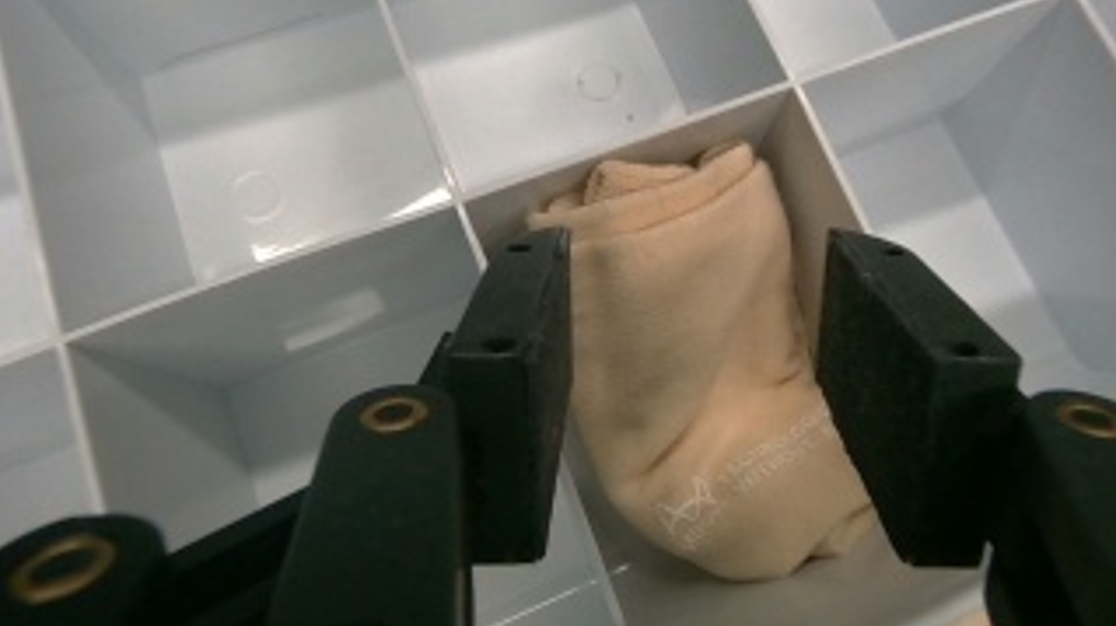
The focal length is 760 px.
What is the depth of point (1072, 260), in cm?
16.9
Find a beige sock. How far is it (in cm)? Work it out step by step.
Location: (725, 473)
Edges: (635, 165), (755, 578)
Size in pixels = √((755 - 635)² + (578 - 165)²) = 430 px
Physical size ≈ 7.4 cm
Distance = focal length · physical size / size in pixels = 760 · 7.4 / 430 = 13.1 cm
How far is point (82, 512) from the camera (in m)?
0.15
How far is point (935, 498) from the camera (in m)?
0.07
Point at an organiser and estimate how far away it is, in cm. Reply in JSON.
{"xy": [274, 47], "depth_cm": 18.5}
